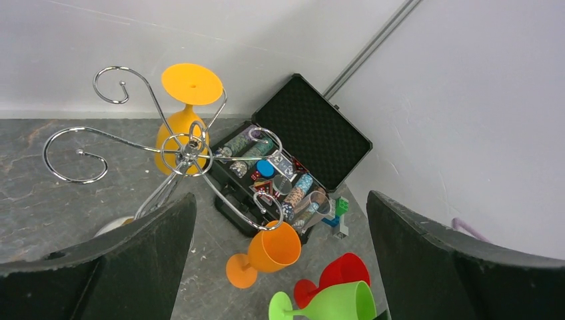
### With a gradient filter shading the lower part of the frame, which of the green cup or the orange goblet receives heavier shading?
The green cup.

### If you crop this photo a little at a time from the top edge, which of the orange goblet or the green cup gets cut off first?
The orange goblet.

